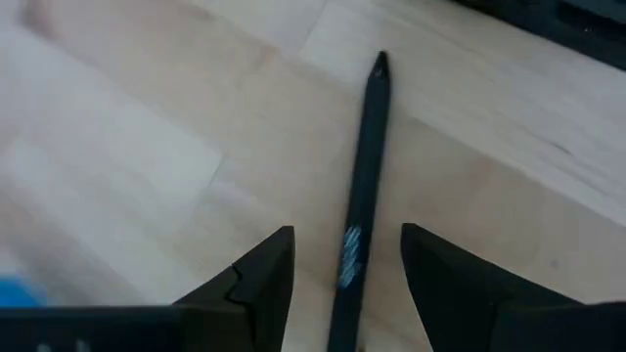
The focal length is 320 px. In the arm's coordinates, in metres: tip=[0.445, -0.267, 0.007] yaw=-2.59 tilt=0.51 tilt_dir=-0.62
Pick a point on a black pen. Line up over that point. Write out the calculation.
Black pen: at (361, 211)
Where the gripper would land: (347, 233)
Error right in the picture ≈ 0.005 m
Error up in the picture ≈ 0.009 m
Picture right, in the arm's axes = (cos(yaw), sin(yaw)) = (cos(-2.59), sin(-2.59)) = (-0.852, -0.524)
Picture up, in the arm's axes = (-sin(yaw), cos(yaw)) = (0.524, -0.852)
Move = error right × picture right + error up × picture up = 0.005 × (-0.852, -0.524) + 0.009 × (0.524, -0.852) = (0.000, -0.010) m
Target = tip + move = (0.445, -0.267) + (0.000, -0.010) = (0.445, -0.277) m
Length of the move = √(0.000² + (-0.010)²) = 0.010 m
Lined up before moving (within 0.02 m)? 0.010 < 0.02, so yes
